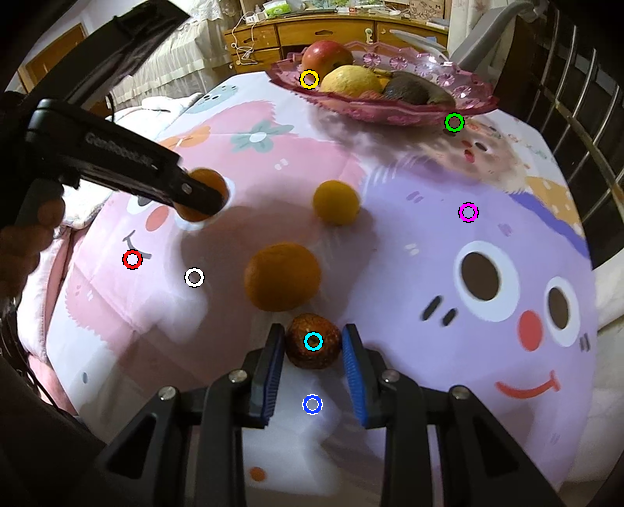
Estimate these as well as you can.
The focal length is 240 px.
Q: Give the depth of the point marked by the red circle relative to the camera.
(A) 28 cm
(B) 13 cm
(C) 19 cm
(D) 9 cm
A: C
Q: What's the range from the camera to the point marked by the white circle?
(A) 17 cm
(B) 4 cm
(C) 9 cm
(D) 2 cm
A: A
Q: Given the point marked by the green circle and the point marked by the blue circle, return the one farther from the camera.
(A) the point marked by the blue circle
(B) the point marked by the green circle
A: B
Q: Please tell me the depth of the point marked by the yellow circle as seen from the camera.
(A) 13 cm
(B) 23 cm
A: B
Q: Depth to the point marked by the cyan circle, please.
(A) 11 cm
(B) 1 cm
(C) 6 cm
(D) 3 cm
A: A
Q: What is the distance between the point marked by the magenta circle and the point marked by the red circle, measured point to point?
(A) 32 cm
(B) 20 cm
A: A
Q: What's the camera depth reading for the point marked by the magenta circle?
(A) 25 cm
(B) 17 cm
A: B
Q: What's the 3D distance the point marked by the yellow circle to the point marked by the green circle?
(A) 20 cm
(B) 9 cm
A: A
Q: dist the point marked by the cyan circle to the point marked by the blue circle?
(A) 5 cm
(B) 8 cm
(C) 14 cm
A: A
